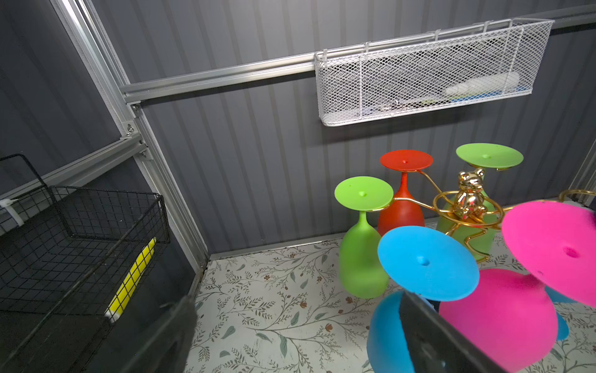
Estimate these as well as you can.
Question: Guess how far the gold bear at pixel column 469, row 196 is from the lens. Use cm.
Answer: Approximately 23.4 centimetres

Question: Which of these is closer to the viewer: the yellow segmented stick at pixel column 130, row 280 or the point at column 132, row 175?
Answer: The yellow segmented stick at pixel column 130, row 280

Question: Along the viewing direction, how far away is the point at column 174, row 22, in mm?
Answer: Approximately 415 millimetres

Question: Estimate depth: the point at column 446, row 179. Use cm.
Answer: Approximately 61.7 centimetres

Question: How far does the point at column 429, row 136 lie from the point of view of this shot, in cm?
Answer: Approximately 55.4 centimetres

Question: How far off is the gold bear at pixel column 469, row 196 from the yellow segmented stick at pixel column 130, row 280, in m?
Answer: Approximately 0.411 metres

